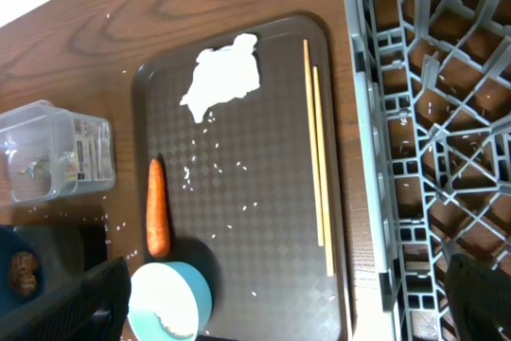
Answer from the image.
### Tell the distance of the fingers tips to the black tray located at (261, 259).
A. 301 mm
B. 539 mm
A. 301 mm

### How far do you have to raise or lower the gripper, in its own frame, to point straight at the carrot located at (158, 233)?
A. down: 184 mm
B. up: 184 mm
A. down: 184 mm

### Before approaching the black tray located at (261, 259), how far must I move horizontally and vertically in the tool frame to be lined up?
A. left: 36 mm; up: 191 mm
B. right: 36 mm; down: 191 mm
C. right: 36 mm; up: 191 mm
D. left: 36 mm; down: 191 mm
D. left: 36 mm; down: 191 mm

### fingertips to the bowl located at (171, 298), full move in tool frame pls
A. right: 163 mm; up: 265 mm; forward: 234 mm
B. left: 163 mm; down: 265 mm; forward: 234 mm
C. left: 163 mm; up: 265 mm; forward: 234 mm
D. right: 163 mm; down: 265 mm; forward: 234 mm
B. left: 163 mm; down: 265 mm; forward: 234 mm

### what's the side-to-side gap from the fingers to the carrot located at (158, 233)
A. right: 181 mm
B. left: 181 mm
B. left: 181 mm

